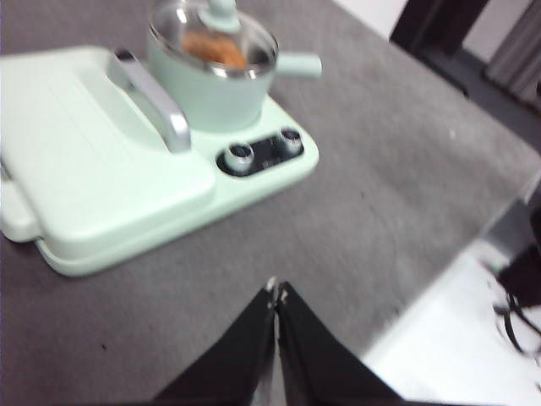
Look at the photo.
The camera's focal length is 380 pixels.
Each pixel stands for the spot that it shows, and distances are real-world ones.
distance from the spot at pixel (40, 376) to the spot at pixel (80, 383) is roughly 3 centimetres
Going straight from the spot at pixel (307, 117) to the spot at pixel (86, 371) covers 50 centimetres.
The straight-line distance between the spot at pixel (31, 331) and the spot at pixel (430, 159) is 64 centimetres.
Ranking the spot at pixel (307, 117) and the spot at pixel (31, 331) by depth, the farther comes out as the spot at pixel (307, 117).
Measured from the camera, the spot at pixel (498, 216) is 65 centimetres away.
